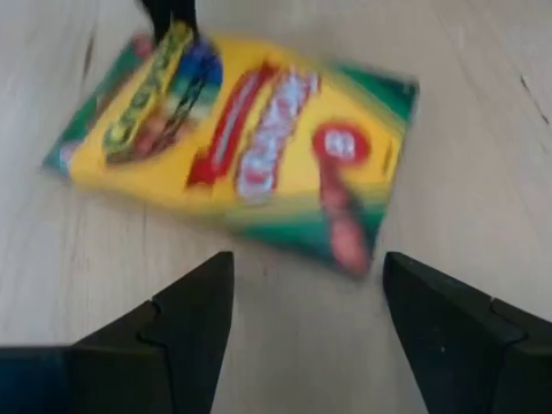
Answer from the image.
The alignment correction needed for the box at 247,138 in the gripper's frame is 2 centimetres left and 4 centimetres up.
Looking through the camera, the box at 247,138 is about 11 centimetres away.
